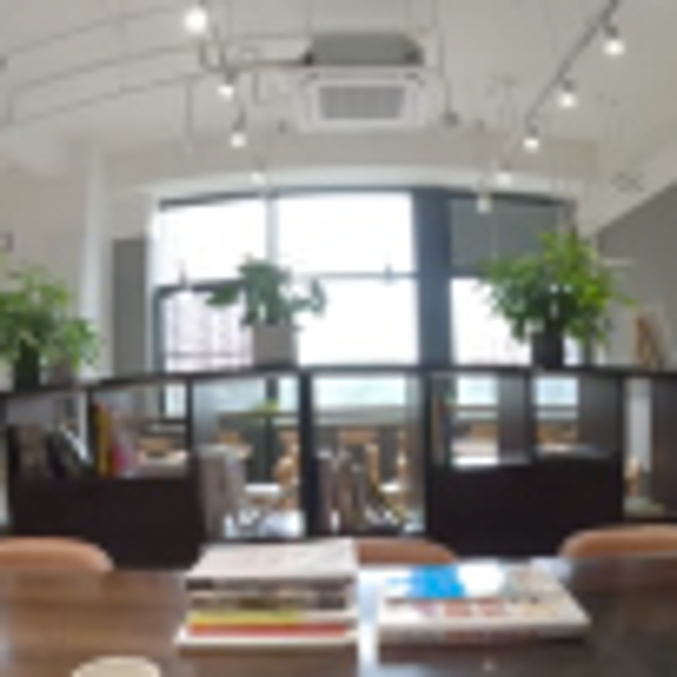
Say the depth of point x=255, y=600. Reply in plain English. The depth of point x=255, y=600 is 0.71m.
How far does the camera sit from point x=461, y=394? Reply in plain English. From where the picture was taken, point x=461, y=394 is about 6.28m away.
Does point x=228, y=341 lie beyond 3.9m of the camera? yep
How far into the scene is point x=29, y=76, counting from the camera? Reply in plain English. The photo places point x=29, y=76 at a depth of 4.26m.
